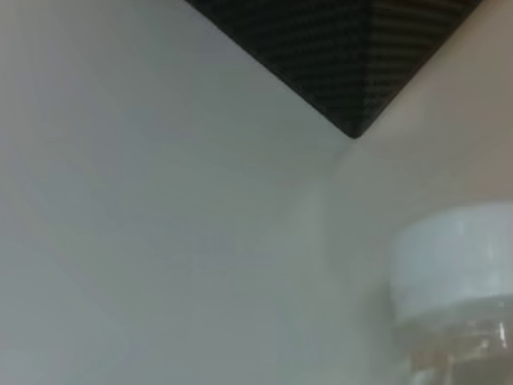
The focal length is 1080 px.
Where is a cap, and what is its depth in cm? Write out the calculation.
Pixel: (460, 257)
Edge pixels: (470, 208), (483, 298)
Apparent span = √((483 - 470)² + (298 - 208)²) = 91 px
Actual span ≈ 1.5 cm
Distance = focal length × actual span / apparent span = 1080 × 1.5 / 91 = 17.8 cm
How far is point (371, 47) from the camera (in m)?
0.19
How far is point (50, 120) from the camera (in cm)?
23.0
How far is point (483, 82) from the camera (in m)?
0.23
